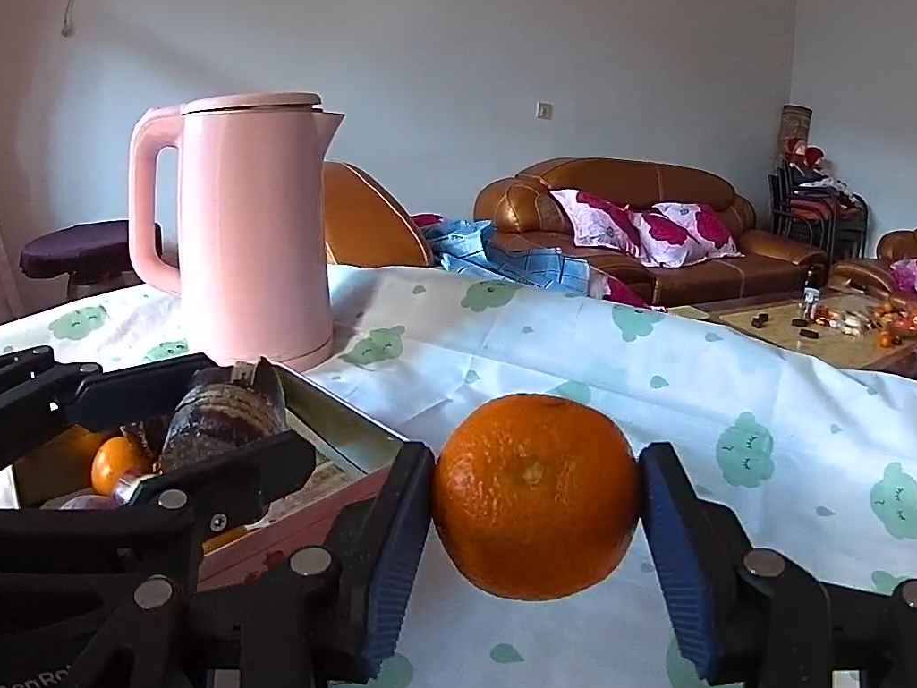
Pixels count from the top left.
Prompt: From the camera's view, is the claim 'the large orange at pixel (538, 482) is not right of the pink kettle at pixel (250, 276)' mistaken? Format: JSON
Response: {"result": "yes"}

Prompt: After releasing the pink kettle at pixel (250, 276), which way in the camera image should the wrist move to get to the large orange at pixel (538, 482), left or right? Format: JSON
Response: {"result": "right"}

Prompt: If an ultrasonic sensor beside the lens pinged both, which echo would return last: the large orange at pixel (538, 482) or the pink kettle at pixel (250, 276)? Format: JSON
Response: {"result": "the pink kettle"}

